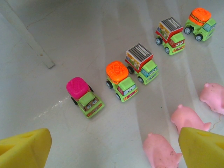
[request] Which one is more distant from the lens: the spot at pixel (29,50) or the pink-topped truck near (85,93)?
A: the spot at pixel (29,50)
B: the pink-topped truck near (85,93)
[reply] A
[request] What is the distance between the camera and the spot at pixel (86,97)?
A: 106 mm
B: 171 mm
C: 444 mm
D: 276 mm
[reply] B
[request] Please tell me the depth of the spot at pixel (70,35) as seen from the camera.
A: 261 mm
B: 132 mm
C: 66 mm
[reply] A
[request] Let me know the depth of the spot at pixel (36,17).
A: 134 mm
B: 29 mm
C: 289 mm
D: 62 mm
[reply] C
